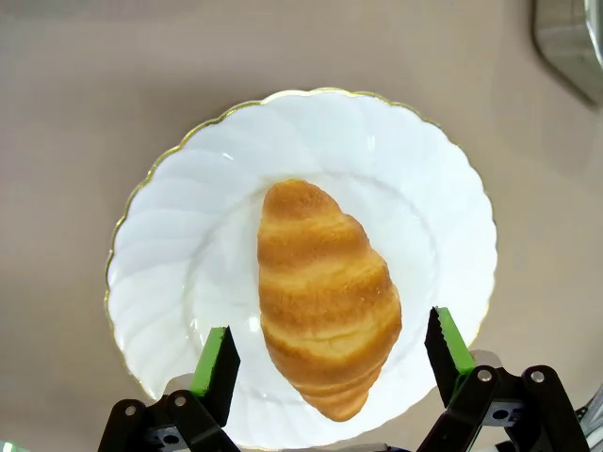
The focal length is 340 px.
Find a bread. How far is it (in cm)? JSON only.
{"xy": [325, 297], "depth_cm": 13.9}
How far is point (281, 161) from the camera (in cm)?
14.9
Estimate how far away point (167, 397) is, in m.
0.092
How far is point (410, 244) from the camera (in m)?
0.180
